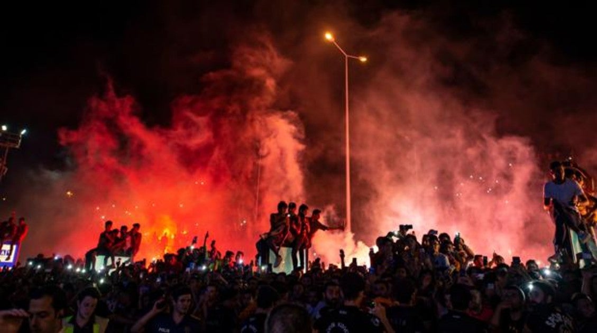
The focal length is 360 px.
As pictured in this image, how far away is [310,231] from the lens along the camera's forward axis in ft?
42.5

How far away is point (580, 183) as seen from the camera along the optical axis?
10906mm

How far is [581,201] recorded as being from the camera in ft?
32.6

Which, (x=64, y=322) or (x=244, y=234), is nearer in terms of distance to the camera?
(x=64, y=322)

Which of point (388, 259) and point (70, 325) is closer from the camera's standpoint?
point (70, 325)

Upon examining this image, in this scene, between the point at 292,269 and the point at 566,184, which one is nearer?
the point at 566,184

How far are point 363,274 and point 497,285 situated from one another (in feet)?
12.0

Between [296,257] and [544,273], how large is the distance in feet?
23.3

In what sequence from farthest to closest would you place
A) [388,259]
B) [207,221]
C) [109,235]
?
[207,221], [109,235], [388,259]

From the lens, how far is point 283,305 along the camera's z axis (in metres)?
2.81

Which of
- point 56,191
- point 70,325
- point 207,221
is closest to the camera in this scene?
point 70,325

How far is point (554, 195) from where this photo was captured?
9883 millimetres

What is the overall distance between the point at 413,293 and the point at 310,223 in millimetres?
7984

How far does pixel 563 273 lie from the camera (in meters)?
6.99

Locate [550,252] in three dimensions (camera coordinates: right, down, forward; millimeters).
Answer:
(27588, 9418, 39938)

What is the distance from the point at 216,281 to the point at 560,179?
30.6 ft

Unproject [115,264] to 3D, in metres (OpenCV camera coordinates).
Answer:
(-7.17, 3.84, 14.28)

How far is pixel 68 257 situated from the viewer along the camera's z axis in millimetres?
15148

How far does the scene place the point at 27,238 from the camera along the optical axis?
40562 millimetres

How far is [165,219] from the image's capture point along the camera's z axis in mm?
52031

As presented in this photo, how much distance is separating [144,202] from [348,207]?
1511 inches

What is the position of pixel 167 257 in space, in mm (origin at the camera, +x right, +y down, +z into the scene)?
(-4626, 3231, 12906)

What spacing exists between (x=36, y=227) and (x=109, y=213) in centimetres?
822
